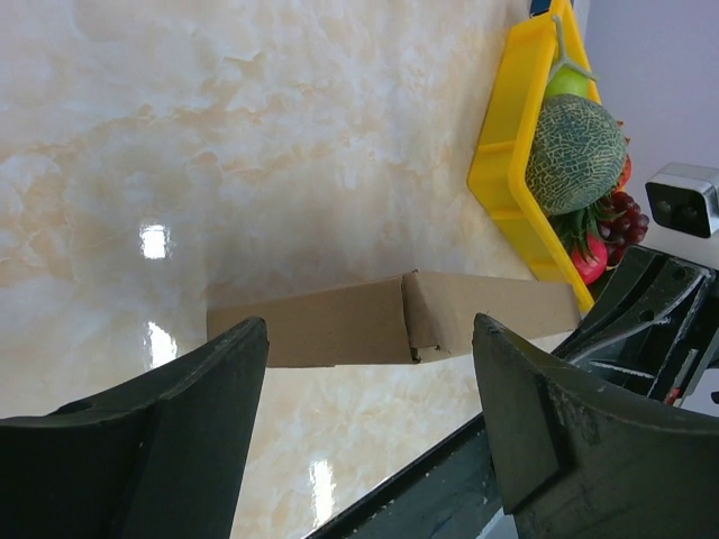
[request] For the slowest grab of the melon, should the gripper parked at the left or right edge of the picture be used?
[reply] Left
[request] Compared with panning left, does panning the camera right carry more or less chance of the melon blocking the middle of the view?
[reply] More
